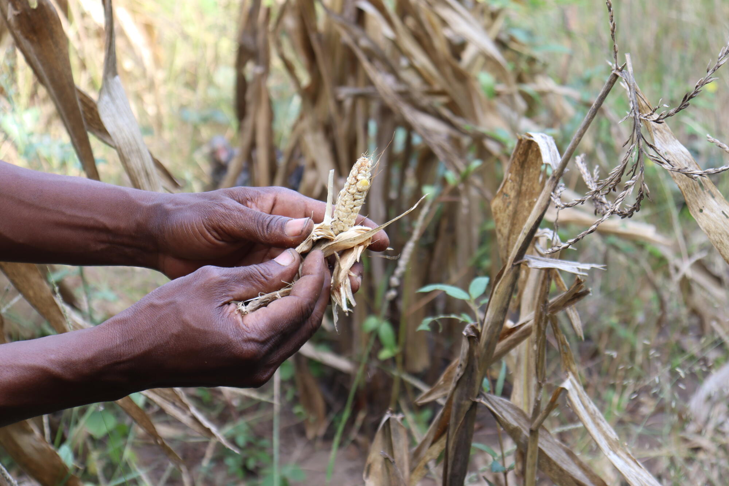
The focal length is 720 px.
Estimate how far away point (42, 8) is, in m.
0.598
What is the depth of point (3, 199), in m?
0.576
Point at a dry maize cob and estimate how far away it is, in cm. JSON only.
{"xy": [352, 195], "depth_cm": 57.2}
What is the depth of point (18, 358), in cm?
47.0
